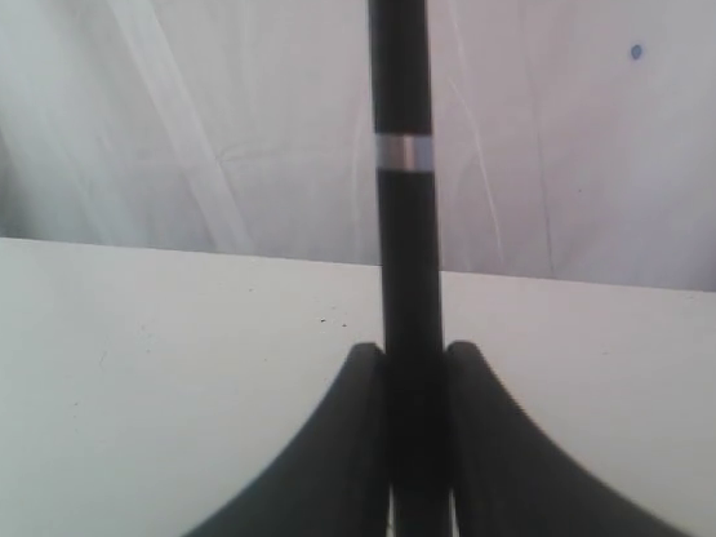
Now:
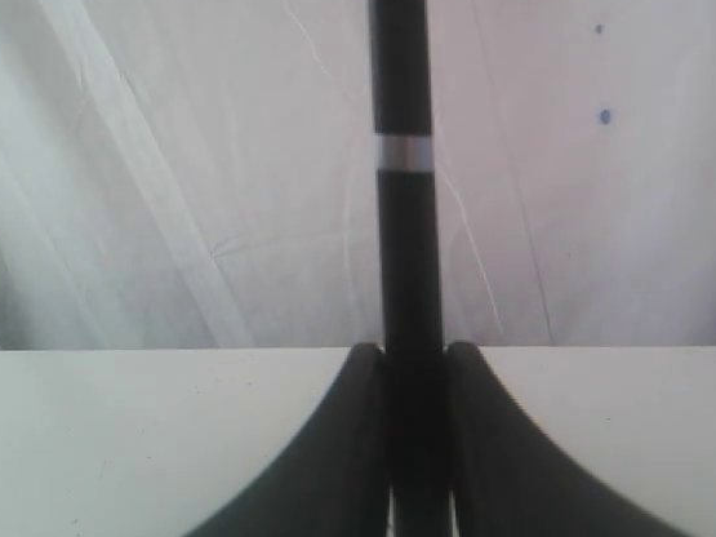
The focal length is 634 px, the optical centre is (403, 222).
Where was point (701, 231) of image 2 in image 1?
[715, 178]
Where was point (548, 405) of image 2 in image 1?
[545, 336]
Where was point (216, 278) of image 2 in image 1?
[220, 183]
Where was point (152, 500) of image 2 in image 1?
[155, 392]
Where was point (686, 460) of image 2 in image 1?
[675, 399]
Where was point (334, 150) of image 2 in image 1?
[350, 62]
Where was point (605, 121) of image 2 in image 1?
[635, 57]
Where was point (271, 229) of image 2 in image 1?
[279, 138]
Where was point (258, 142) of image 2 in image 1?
[272, 47]
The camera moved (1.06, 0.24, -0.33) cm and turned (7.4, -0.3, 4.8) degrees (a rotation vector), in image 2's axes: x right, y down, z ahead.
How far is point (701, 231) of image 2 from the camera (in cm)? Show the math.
Same point in image 1: (715, 178)
Lens distortion: small
With the camera's turn undone = (715, 178) rotated by (-7.4, 0.3, -4.8) degrees = (717, 234)
Disparity in x = 717 - 701 = 16 px
Pixels from centre = 717 - 403 = 314 px
Depth = (focal length * move right - pixels from centre * move ahead) / disparity = (634 * 1.06 - 314 * (-0.33)) / 16 = (672.04 - (-103.62)) / 16 = 775.66 / 16 = 48.5 cm
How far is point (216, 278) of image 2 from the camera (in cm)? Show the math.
Same point in image 1: (220, 183)
Lens distortion: small
With the camera's turn undone = (220, 183) rotated by (-7.4, 0.3, -4.8) degrees = (224, 280)
Disparity in x = 224 - 216 = 8 px, too small to triangulate
Depth: about 73.1 cm
